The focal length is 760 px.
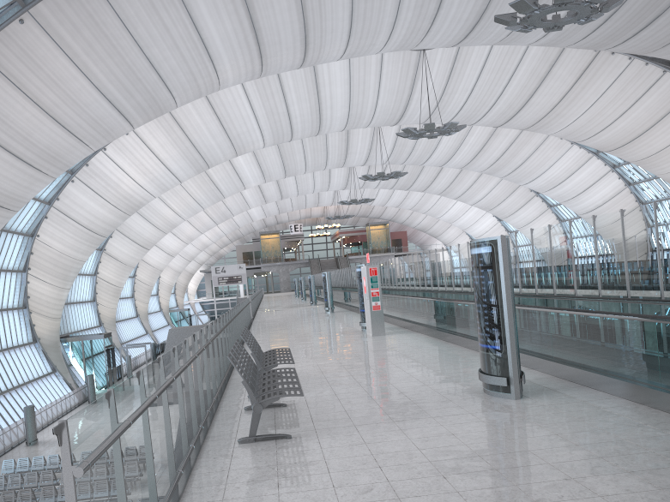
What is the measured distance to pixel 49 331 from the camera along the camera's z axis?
48.8 metres

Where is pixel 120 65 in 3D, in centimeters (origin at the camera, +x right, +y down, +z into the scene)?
(-797, -689, 2847)

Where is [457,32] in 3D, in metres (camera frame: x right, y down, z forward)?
(5.44, -9.67, 34.15)

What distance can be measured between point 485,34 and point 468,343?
2384cm

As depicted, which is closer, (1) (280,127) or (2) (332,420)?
(2) (332,420)

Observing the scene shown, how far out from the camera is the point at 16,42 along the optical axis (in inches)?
1014

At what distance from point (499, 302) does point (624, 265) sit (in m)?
3.62

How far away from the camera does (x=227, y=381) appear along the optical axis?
41.1 feet

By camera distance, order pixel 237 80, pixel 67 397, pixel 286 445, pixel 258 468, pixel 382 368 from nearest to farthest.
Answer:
pixel 258 468, pixel 286 445, pixel 382 368, pixel 237 80, pixel 67 397

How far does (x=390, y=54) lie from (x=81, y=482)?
4310cm

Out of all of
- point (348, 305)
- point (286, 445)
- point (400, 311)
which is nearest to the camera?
point (286, 445)

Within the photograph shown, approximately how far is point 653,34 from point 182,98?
831 inches

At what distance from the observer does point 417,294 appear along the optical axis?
85.4 feet

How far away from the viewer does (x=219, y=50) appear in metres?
30.3

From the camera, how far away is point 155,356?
5327cm

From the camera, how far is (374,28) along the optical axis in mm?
32114

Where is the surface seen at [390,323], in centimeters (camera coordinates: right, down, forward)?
(174, 226, 2367)

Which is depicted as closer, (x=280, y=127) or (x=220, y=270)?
(x=220, y=270)

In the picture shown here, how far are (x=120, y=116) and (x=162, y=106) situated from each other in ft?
7.25

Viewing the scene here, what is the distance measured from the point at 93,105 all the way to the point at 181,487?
26.1 m

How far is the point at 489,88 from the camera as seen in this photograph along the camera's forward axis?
48119mm

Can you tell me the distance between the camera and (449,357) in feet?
43.6
